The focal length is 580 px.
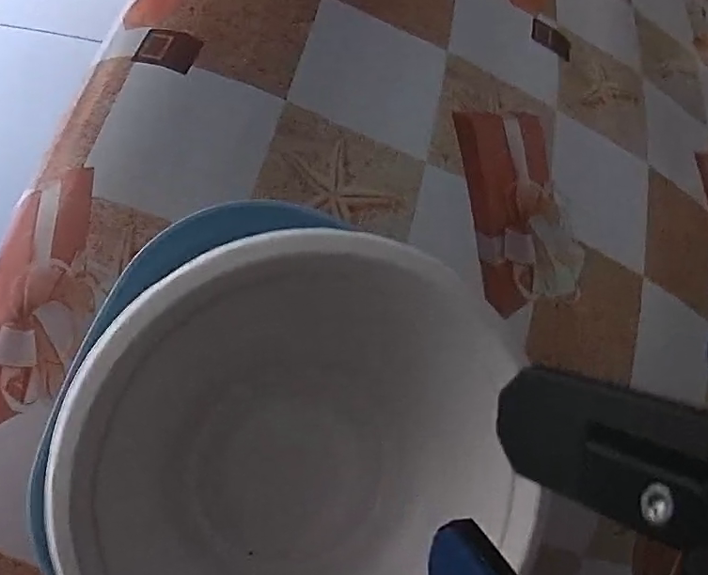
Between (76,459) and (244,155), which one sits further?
(244,155)

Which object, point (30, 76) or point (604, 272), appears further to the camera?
point (30, 76)

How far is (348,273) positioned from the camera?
0.474 feet

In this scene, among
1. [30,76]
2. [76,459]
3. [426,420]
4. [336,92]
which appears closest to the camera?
[76,459]

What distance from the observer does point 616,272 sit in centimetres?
26.9

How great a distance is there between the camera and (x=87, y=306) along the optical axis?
0.190 m

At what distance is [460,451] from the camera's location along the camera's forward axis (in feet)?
0.528

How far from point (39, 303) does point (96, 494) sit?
9.0 cm

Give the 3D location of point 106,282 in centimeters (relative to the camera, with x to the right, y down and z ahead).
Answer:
(-8.7, -0.3, 19.5)

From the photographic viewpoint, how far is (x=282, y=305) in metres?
0.147

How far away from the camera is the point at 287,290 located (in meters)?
0.145

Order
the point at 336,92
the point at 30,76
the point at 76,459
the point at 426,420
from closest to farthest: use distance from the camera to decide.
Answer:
the point at 76,459 → the point at 426,420 → the point at 336,92 → the point at 30,76

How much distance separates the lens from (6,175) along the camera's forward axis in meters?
0.799

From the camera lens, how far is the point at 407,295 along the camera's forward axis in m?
0.150

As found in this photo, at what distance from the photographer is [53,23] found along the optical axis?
2.934 feet

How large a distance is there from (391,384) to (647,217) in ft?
0.668

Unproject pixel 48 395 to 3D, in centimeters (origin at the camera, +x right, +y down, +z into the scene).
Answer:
(-10.4, 3.6, 17.8)

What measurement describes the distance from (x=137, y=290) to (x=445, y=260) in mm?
132

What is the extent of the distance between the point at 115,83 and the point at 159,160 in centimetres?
4.3

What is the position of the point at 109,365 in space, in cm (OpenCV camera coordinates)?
(-5.4, 1.7, 12.1)

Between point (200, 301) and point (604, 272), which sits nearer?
point (200, 301)

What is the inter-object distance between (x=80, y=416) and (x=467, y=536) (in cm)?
8.7

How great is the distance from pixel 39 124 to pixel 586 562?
0.950 metres
